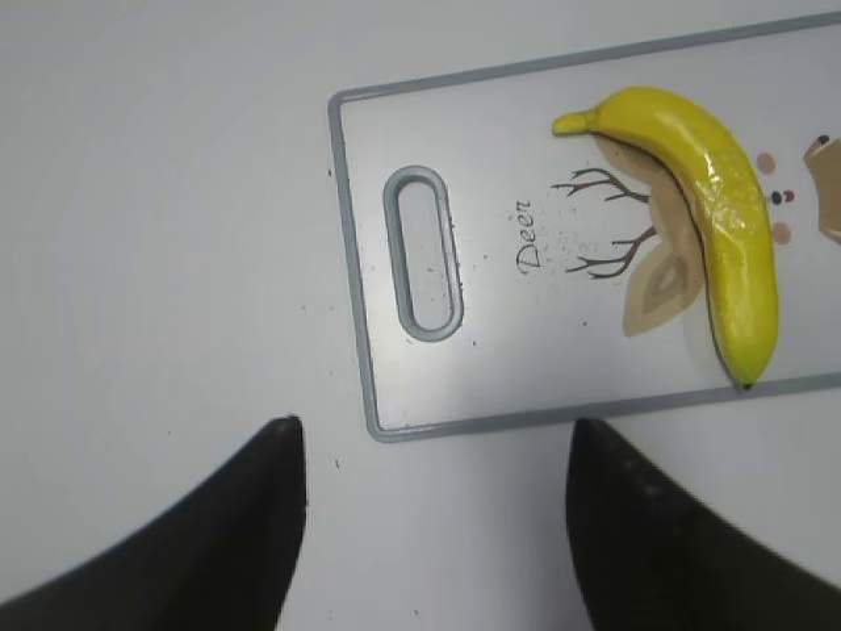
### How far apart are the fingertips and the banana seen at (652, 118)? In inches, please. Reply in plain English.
Straight-line range from the fingertips to the banana seen at (652, 118): 11.9 inches.

